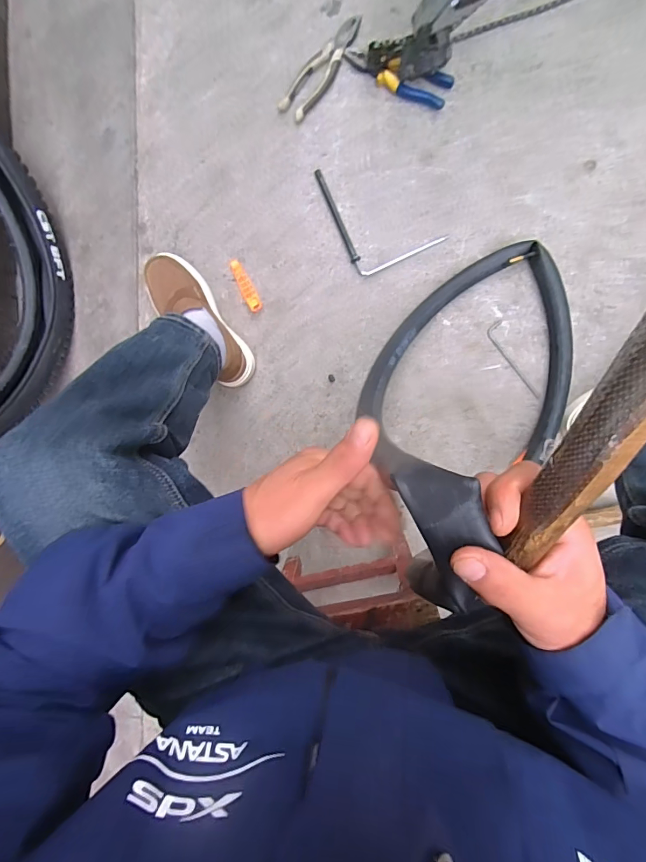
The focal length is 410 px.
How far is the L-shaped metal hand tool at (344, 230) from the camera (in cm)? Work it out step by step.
Edge pixels: (313, 173), (444, 241)
True size parallel to the image plane: about 26.7 cm
Size in the image = sqrt((444 - 313)^2 + (241 - 173)^2) = 148 px
Distance = focal length * true size / size in the image = 410 * 26.7 / 148 = 74.0 cm
